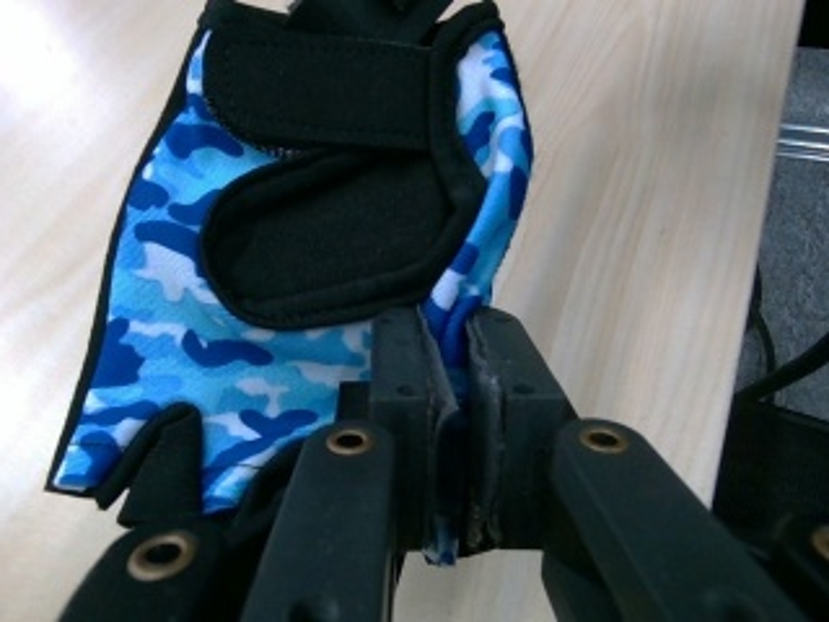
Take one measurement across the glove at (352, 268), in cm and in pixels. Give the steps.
Actual span ~ 7.0 cm
Edges: (123, 208), (481, 302)
Apparent span = sqrt((481 - 123)**2 + (302 - 208)**2) = 370 px
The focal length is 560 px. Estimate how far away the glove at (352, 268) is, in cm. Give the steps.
Distance = focal length * actual span / apparent span = 560 * 7.0 / 370 = 10.6 cm
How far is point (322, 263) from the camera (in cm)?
9.8
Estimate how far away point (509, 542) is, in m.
0.077
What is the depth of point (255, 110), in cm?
9.0
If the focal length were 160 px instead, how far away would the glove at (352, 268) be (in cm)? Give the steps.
Distance = focal length * actual span / apparent span = 160 * 7.0 / 370 = 3.0 cm
